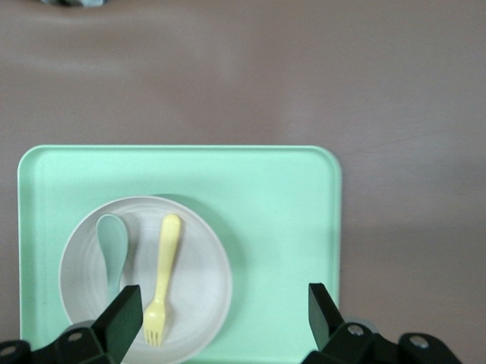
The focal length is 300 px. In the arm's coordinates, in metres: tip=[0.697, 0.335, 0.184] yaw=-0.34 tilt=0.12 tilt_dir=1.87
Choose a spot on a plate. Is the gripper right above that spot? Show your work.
Plate: at (199, 267)
Spot straight below the gripper: (245, 230)
Error right in the picture ≈ -0.056 m
Error up in the picture ≈ -0.043 m
Picture right, in the arm's axes = (cos(yaw), sin(yaw)) = (cos(-0.34), sin(-0.34)) = (0.943, -0.333)
Picture up, in the arm's axes = (-sin(yaw), cos(yaw)) = (0.333, 0.943)
Move = error right × picture right + error up × picture up = -0.056 × (0.943, -0.333) + (-0.043) × (0.333, 0.943) = (-0.067, -0.022) m
Target = tip + move = (0.697, 0.335) + (-0.067, -0.022) = (0.630, 0.313) m
Length of the move = √((-0.067)² + (-0.022)²) = 0.071 m
Lined up (within 0.02 m)? 0.071 ≥ 0.02, so no
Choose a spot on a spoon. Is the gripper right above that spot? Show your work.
Spoon: at (112, 246)
Spot straight below the gripper: (245, 230)
Error right in the picture ≈ -0.155 m
Error up in the picture ≈ -0.015 m
Picture right, in the arm's axes = (cos(yaw), sin(yaw)) = (cos(-0.34), sin(-0.34)) = (0.943, -0.333)
Picture up, in the arm's axes = (-sin(yaw), cos(yaw)) = (0.333, 0.943)
Move = error right × picture right + error up × picture up = -0.155 × (0.943, -0.333) + (-0.015) × (0.333, 0.943) = (-0.151, 0.037) m
Target = tip + move = (0.697, 0.335) + (-0.151, 0.037) = (0.546, 0.372) m
Length of the move = √((-0.151)² + 0.037²) = 0.155 m
Lined up (within 0.02 m)? 0.155 ≥ 0.02, so no
